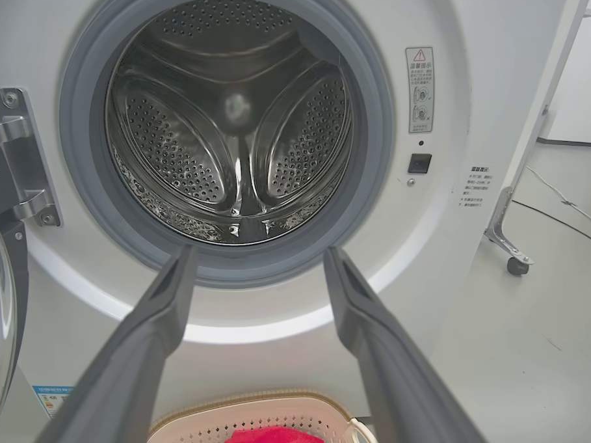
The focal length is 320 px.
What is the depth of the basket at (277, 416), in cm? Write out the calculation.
Physical size ≈ 22.4 cm
Edges: (165, 416), (352, 416)
Apparent size = 352 - 165 = 187 px
Depth = focal length · physical size / apparent size = 320 · 22.4 / 187 = 38.3 cm
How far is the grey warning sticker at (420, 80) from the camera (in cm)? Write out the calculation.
Physical size ≈ 7.2 cm
Edges: (419, 47), (423, 132)
Apparent size = √((423 - 419)² + (132 - 47)²) = 85 px
Depth = focal length · physical size / apparent size = 320 · 7.2 / 85 = 27.1 cm
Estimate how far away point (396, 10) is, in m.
0.242
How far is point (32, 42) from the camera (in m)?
0.242
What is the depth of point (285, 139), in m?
0.622
